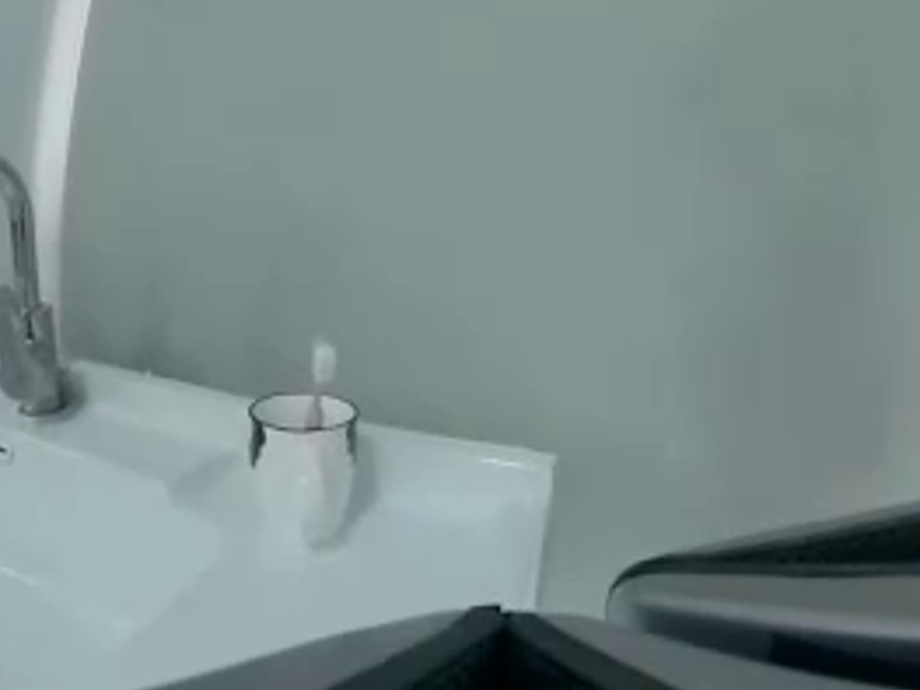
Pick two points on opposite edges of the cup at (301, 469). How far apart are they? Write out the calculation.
True span ≈ 6.9 cm
Opposite edges: (253, 469), (355, 469)
Span in pixels = 355 - 253 = 102 px
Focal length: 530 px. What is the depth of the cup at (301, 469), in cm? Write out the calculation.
Depth = focal length · true span / span in pixels = 530 · 6.9 / 102 = 35.9 cm
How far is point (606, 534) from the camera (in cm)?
65.4
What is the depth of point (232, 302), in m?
0.640
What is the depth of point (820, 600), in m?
0.071
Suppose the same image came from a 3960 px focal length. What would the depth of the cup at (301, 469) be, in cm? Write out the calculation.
Depth = focal length · true span / span in pixels = 3960 · 6.9 / 102 = 267.9 cm
